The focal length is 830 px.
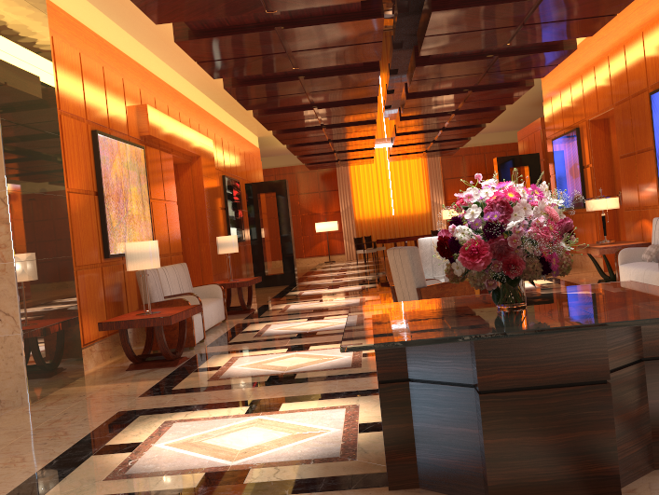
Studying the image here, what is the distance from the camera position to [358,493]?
12.3 ft

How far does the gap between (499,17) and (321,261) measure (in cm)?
2257

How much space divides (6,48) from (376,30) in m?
3.79

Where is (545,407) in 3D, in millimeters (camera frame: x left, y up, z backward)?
(-858, -636, -3300)

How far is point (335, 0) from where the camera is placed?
7.53 m

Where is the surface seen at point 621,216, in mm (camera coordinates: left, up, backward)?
(-4971, 526, -14151)

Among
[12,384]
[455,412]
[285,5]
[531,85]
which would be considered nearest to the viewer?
[455,412]

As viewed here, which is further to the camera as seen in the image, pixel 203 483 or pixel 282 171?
pixel 282 171

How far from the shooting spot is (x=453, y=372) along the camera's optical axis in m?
3.53

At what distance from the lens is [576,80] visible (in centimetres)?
1470

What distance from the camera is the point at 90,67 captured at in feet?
30.9

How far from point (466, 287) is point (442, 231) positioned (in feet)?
13.0

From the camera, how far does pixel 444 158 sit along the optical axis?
101 ft

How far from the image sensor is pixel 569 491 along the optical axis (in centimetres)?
330

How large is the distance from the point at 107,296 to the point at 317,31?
12.2 feet

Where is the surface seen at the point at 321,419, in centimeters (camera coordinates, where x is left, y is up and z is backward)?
(5, -110, -527)

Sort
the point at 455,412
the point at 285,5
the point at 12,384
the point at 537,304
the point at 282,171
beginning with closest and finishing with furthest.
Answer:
the point at 455,412 → the point at 537,304 → the point at 12,384 → the point at 285,5 → the point at 282,171

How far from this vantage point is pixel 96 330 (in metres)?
8.78

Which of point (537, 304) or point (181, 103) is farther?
point (181, 103)

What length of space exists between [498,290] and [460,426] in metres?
0.69

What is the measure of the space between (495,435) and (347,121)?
43.5 feet

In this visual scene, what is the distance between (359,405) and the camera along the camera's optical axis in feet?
18.4
